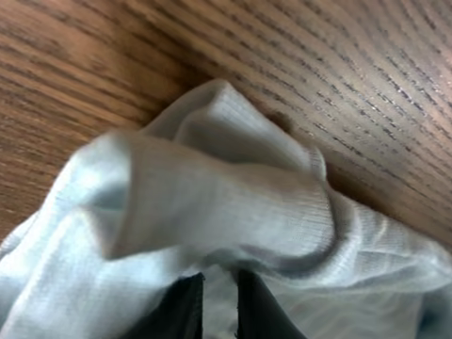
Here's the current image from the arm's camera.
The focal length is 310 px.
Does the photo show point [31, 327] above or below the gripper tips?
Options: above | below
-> below
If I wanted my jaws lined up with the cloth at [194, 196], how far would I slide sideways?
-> 0.5 cm left
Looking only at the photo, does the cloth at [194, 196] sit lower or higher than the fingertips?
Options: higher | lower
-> higher
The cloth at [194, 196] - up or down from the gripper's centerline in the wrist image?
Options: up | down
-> up
